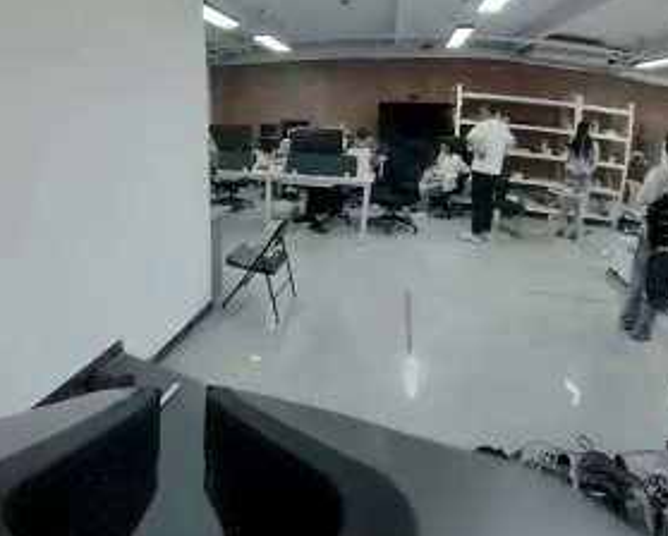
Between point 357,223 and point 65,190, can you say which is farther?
point 357,223

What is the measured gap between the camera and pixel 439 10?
411.4cm

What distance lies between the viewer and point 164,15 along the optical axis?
148.1 cm

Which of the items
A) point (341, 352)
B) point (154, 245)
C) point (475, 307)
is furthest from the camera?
point (475, 307)

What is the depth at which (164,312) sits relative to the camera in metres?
2.011

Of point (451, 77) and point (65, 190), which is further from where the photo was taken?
point (451, 77)

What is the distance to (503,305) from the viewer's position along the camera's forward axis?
3.424 meters

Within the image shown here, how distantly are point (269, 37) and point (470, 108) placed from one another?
3391 millimetres

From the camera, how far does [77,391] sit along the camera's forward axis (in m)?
1.342

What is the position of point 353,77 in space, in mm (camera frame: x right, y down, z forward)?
(435, -2800, 5205)

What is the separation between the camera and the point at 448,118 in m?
5.723

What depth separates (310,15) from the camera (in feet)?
14.084

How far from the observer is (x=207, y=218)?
7.813ft

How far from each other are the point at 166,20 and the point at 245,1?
2668 millimetres

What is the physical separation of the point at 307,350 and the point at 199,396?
1046mm

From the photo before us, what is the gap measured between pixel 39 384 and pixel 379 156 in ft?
17.311

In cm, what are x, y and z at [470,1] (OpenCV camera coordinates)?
(181.7, -291.7, 374.8)

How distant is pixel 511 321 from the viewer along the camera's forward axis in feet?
10.402

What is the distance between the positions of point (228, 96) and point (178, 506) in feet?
16.966

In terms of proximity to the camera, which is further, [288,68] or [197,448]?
[288,68]

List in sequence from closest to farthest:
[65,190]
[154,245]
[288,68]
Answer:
1. [65,190]
2. [154,245]
3. [288,68]

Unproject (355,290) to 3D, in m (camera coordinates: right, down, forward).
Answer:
(0.193, 0.201, 3.389)

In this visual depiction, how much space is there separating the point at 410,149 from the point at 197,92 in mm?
3779
